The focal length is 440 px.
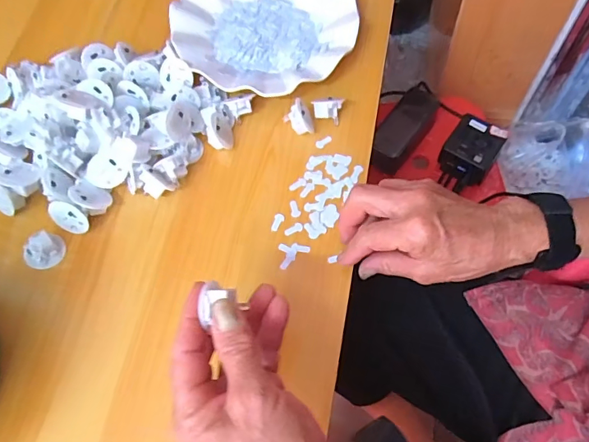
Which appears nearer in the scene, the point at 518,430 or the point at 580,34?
the point at 518,430

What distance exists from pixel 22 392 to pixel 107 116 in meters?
0.239

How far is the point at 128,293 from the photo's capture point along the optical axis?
0.391m

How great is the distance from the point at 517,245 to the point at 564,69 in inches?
27.59

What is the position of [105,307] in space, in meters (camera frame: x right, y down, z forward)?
(-0.157, 0.076, 0.387)

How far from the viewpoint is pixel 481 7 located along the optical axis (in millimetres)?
733

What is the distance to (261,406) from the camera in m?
0.232

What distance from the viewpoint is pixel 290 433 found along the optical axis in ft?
0.751

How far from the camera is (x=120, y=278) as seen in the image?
397 millimetres

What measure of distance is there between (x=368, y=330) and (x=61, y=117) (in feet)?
1.134

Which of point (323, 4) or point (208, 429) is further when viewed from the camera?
point (323, 4)

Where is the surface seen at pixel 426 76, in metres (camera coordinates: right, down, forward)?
(0.306, -0.320, 1.039)

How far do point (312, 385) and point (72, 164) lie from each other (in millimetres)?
280

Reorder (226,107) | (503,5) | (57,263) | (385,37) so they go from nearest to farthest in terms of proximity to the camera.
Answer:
1. (57,263)
2. (226,107)
3. (385,37)
4. (503,5)

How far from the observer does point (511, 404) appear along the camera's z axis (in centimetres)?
35.4

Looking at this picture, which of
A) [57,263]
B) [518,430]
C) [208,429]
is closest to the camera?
[208,429]

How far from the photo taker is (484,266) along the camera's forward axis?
31.6 cm

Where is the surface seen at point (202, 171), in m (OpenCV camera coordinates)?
(-0.082, -0.042, 0.438)

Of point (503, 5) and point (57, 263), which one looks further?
point (503, 5)

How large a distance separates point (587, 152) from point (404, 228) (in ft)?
2.552

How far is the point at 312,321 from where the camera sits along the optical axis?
1.232ft

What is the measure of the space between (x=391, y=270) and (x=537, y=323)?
0.541ft

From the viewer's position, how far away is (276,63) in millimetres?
483
